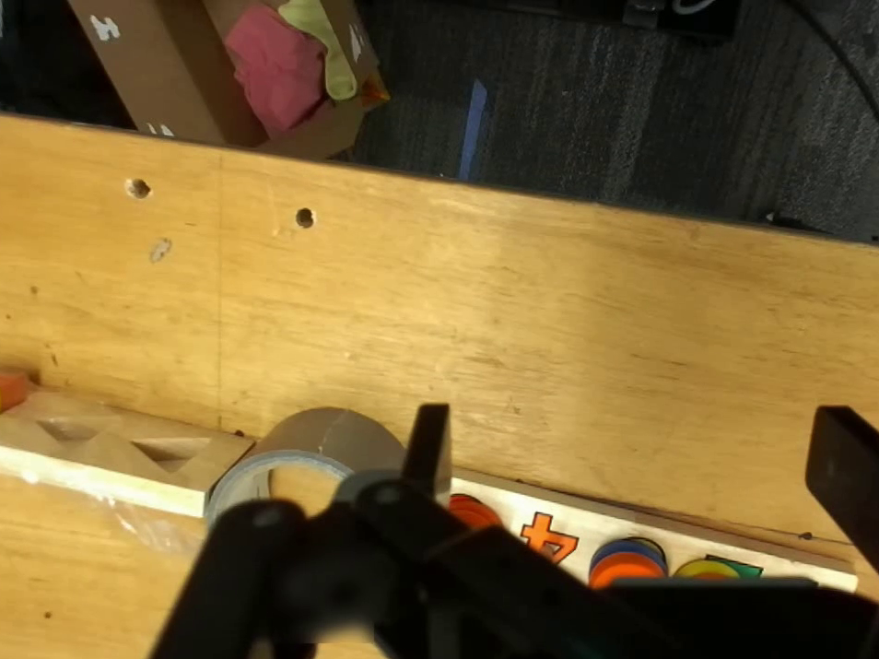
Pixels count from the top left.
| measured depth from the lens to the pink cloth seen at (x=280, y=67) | 111.5 centimeters |
